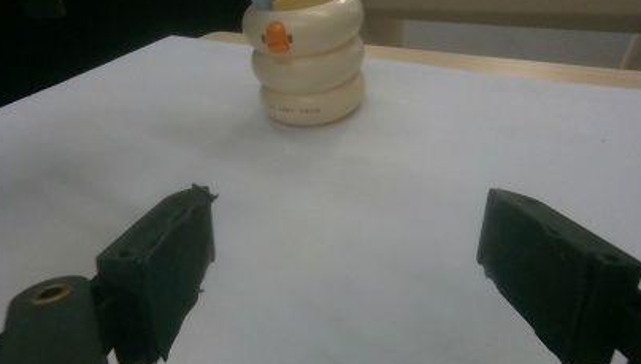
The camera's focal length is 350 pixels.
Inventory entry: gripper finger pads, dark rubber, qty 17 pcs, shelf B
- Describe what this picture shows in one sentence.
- A wrist-camera view of two dark gripper fingers open over a white tabletop, with a cream ribbed container with an orange duck-like beak standing toward the back.
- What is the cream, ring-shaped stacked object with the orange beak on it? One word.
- Cup
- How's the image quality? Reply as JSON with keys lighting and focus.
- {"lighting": "dim", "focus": "slightly soft"}
- the cup seen at (311, 62) further than 20 inches from cam
True or false?
- False
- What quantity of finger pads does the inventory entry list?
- 17 pcs
- Distance between the cup seen at (311, 62) and pixel (132, 310) please
- 9.8 inches
